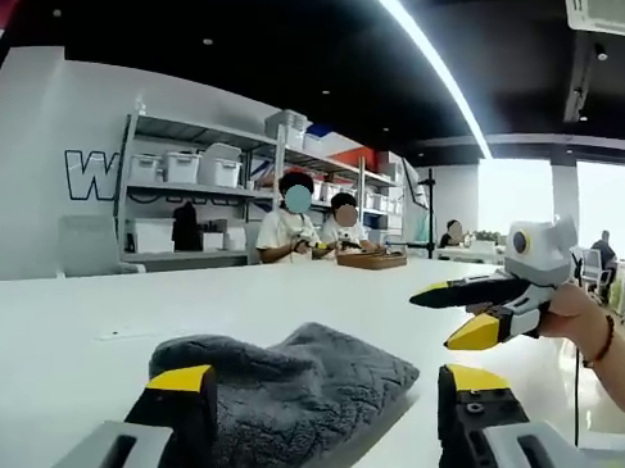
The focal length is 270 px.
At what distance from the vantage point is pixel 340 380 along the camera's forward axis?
213 mm

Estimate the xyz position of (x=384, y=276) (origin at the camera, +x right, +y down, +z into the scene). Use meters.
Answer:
(0.295, 0.173, 1.082)

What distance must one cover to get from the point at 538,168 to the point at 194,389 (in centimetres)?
624.5

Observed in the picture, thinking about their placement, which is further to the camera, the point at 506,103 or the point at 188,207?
the point at 506,103

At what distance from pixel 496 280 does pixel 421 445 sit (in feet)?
0.641

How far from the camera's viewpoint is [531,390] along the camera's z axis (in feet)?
0.692

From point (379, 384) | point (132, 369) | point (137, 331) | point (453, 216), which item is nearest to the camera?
point (379, 384)

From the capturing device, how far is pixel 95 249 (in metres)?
1.391

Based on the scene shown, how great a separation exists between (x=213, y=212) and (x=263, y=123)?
134.7 cm

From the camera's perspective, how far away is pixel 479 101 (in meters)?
3.121

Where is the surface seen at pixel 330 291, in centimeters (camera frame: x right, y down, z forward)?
(5.3, 17.0, 79.0)

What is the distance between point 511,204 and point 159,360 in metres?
5.966

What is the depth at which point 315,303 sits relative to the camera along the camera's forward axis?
65.9cm

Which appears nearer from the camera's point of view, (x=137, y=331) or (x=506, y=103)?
(x=137, y=331)

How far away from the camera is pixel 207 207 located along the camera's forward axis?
2.824 m

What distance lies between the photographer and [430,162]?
210.86 inches

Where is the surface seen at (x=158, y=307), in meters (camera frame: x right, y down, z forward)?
(-0.352, 0.160, 0.530)

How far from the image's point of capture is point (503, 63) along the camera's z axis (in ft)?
6.937

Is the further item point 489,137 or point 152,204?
point 489,137

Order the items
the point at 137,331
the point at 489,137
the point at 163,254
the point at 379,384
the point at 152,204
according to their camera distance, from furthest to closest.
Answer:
the point at 489,137
the point at 152,204
the point at 163,254
the point at 137,331
the point at 379,384

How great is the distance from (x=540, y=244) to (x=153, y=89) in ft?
10.431

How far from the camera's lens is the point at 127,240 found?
197.6 cm

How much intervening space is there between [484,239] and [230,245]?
3267 mm
